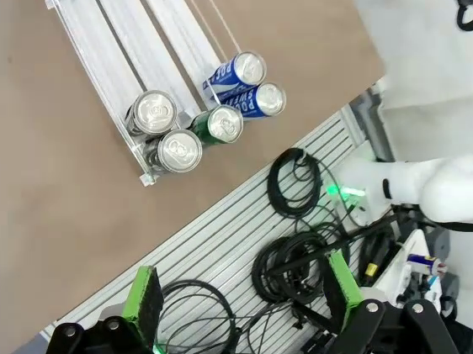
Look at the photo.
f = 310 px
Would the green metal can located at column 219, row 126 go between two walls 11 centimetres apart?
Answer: Yep.
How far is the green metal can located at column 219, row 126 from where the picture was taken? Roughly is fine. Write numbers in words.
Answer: Thirty-nine centimetres.
